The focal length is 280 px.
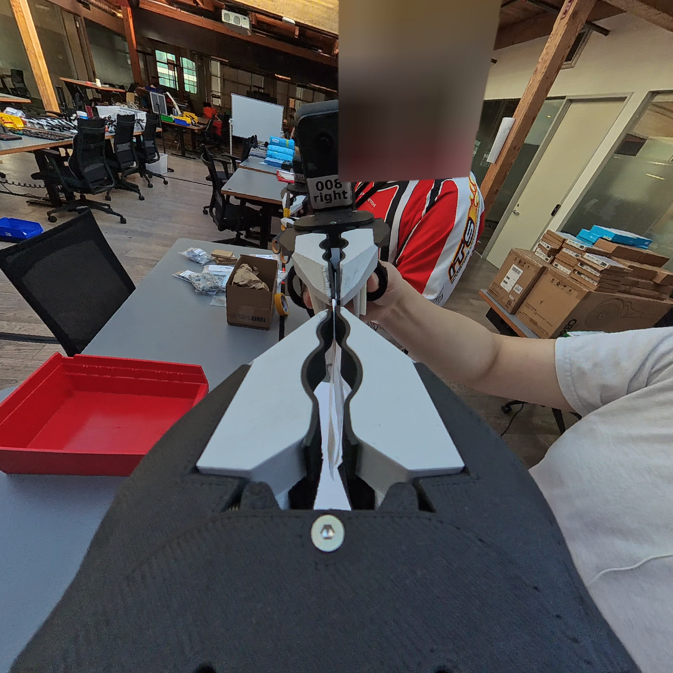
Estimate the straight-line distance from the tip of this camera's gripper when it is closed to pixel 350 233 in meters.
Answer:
0.09

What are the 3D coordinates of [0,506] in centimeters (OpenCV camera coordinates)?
(-53.6, 27.1, 45.0)

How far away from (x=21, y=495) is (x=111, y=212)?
3.83m

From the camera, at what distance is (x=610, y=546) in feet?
0.88

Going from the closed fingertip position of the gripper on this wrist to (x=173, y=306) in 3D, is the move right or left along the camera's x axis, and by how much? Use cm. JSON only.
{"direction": "left", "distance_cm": 63.6}

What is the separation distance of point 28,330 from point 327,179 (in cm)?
253.1

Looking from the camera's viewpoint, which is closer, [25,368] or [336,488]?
[336,488]

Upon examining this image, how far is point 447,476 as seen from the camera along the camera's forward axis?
6.3cm

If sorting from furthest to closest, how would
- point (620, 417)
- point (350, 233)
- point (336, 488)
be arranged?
point (336, 488) → point (620, 417) → point (350, 233)

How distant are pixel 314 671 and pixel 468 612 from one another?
0.90 inches

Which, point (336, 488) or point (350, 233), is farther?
point (336, 488)

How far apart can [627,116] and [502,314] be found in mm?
3625

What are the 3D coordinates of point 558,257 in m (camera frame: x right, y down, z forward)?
(1.283, -0.459, 1.632)

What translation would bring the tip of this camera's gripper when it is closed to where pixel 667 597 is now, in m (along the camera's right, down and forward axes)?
(0.264, 0.222, 0.072)

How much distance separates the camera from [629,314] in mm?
1535

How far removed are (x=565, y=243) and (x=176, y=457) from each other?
2096mm

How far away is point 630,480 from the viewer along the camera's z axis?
28.0 cm

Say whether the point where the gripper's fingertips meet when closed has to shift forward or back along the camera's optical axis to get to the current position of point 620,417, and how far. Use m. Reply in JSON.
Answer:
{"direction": "forward", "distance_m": 0.165}

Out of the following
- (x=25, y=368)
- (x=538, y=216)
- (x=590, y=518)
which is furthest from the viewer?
(x=538, y=216)

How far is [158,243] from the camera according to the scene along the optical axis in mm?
3135

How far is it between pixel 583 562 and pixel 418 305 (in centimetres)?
30.6

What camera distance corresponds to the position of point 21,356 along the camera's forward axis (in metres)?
1.67

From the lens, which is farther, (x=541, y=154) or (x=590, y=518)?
(x=541, y=154)

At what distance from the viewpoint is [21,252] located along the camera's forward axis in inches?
32.63

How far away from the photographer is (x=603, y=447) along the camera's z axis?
0.31m

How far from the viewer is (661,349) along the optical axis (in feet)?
1.04

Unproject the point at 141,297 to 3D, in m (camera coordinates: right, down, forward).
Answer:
(-0.761, -0.154, 1.104)
